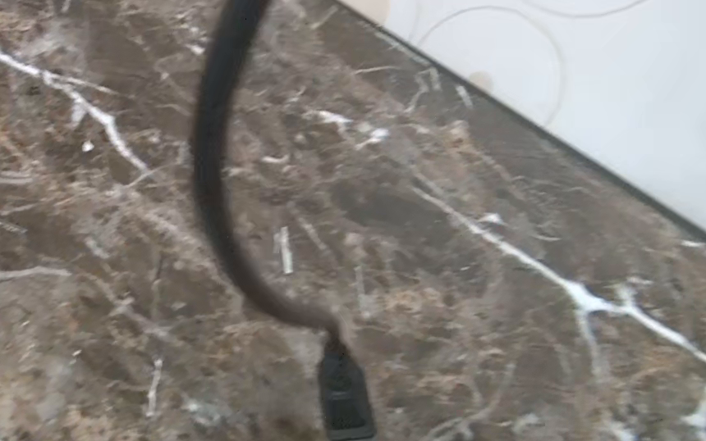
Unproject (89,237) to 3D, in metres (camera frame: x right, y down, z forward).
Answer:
(-0.126, 0.008, 0.246)

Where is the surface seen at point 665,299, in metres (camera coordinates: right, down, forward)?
(0.158, 0.040, 0.365)

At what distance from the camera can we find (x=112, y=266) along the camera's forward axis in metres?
0.243

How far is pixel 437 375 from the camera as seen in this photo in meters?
0.281

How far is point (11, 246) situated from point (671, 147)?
0.409m

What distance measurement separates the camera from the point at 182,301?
24.8 centimetres

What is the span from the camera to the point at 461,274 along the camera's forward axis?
0.321 meters

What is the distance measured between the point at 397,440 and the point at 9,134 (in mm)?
238

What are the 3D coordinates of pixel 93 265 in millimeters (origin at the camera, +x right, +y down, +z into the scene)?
(-121, 20, 239)

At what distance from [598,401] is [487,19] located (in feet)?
0.809

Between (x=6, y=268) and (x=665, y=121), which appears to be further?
(x=665, y=121)

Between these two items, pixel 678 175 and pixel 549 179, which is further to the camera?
pixel 678 175

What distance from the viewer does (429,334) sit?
292 mm

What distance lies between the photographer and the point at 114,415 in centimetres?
20.9

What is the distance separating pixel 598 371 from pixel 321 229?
14.6 cm

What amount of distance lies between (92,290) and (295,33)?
0.230 metres

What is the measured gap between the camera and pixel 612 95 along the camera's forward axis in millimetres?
430

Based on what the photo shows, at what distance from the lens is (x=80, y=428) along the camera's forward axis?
20.0cm

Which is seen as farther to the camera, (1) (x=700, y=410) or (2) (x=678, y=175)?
(2) (x=678, y=175)

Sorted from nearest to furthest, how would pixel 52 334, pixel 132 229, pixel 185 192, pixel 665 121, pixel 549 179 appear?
pixel 52 334 → pixel 132 229 → pixel 185 192 → pixel 549 179 → pixel 665 121

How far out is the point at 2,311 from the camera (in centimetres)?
20.9

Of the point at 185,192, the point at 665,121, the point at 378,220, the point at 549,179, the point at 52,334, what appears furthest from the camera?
the point at 665,121
